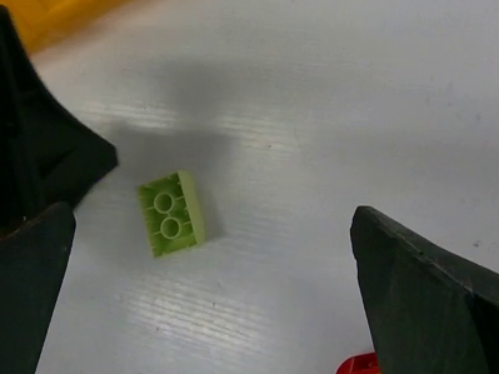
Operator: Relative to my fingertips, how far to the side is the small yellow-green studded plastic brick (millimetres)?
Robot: About 29 mm left.
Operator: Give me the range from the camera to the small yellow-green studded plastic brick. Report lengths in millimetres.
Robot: Approximately 298 mm.
